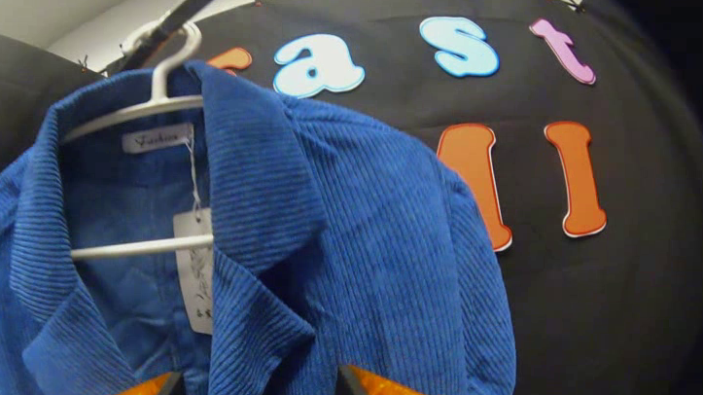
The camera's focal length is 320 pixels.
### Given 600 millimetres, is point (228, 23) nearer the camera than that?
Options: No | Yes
No

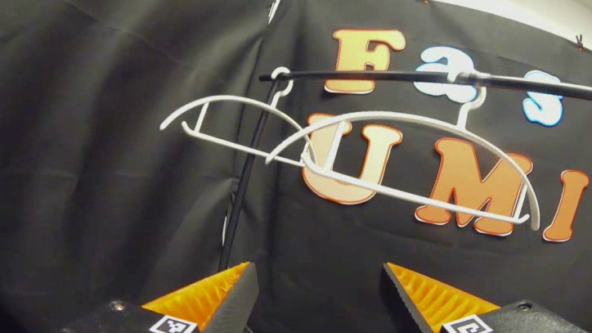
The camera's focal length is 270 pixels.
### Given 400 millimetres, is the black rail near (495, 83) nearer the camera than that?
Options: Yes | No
Yes

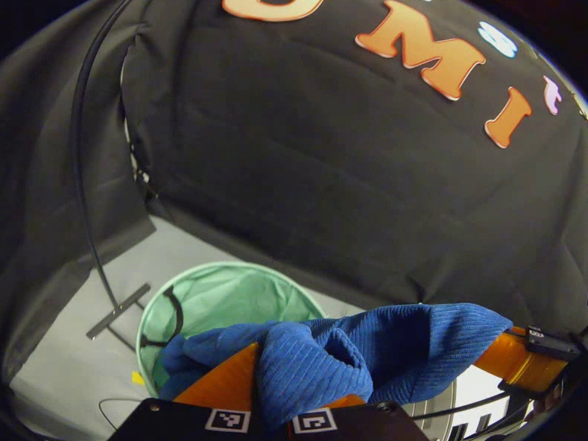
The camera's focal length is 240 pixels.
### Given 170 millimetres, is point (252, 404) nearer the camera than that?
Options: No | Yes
Yes

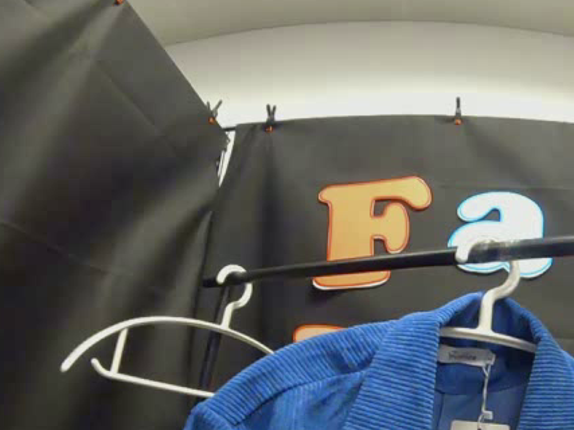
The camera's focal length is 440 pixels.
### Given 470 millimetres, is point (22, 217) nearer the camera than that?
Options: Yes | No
No

